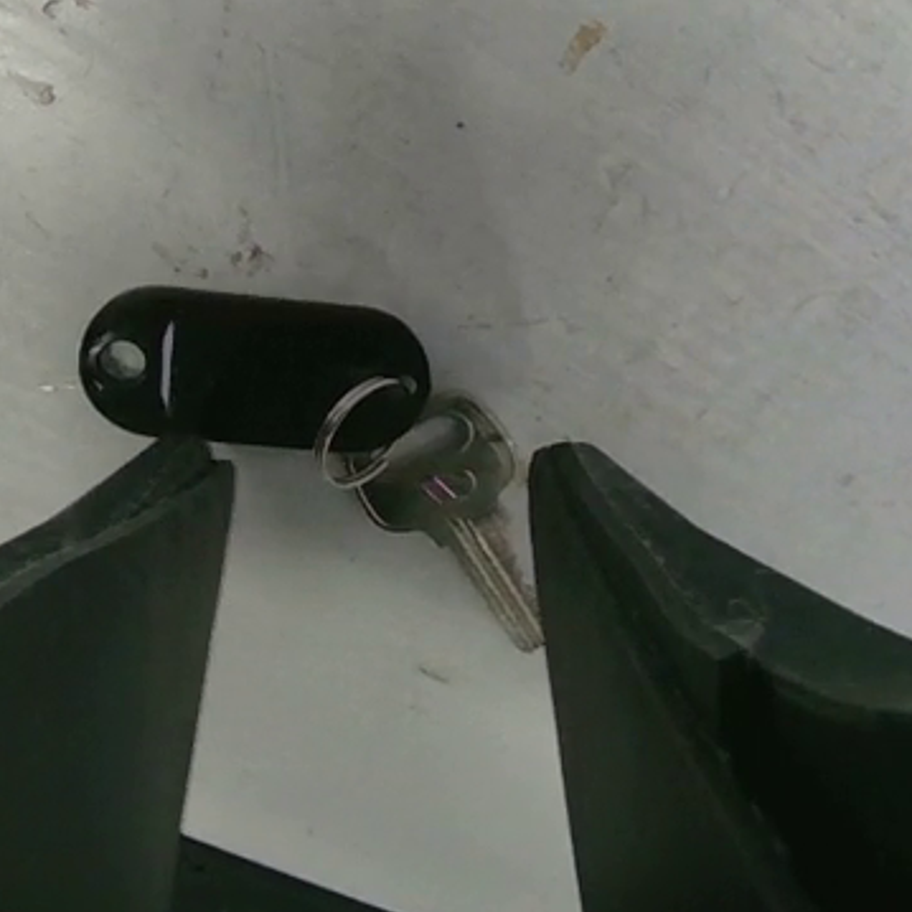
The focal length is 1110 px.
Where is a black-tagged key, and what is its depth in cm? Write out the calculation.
Pixel: (227, 369)
Endpoints: (81, 354), (427, 386)
Size in pixels = √((427 − 81)² + (386 − 354)²) = 347 px
Actual size ≈ 4.9 cm
Distance = focal length × actual size / size in pixels = 1110 × 4.9 / 347 = 15.7 cm
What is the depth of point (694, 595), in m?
0.087
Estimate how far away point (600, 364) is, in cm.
16.1
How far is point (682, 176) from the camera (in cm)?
14.9
